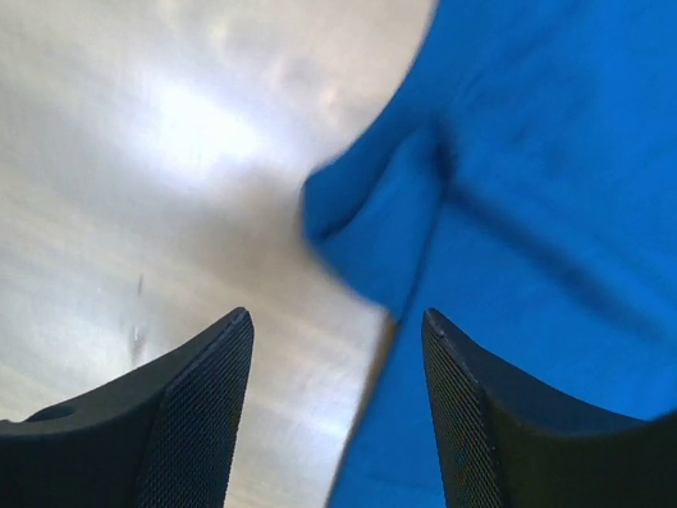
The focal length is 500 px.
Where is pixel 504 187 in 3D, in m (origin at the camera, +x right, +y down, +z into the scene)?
(0.076, -0.030, 0.225)

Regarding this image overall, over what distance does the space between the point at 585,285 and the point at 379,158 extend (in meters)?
0.12

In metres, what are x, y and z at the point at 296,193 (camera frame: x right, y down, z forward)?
(-0.018, -0.025, 0.211)

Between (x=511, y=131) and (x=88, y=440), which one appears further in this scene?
(x=511, y=131)

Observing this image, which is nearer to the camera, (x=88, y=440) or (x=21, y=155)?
(x=88, y=440)

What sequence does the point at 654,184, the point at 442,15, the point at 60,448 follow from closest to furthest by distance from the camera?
the point at 60,448 < the point at 442,15 < the point at 654,184

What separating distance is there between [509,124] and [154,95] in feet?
0.50

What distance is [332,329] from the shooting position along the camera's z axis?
221mm

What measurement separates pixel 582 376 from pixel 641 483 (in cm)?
22.7

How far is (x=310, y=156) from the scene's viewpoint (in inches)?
8.28

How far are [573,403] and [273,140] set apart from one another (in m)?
0.16

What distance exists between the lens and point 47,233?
19.6 cm

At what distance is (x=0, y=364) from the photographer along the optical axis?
198 millimetres

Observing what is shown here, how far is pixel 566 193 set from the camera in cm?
23.0

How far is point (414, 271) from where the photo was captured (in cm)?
22.4

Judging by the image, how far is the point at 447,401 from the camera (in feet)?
0.36

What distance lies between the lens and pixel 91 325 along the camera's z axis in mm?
203

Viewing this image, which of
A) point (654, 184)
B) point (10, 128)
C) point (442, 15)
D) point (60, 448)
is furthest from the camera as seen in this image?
point (654, 184)

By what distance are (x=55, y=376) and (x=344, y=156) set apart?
14.7cm

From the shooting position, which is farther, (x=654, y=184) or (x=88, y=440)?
(x=654, y=184)

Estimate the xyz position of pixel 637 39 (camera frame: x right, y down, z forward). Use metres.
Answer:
(0.139, -0.100, 0.227)

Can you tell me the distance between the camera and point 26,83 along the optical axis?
0.619 feet

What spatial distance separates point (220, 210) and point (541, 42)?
0.524 feet
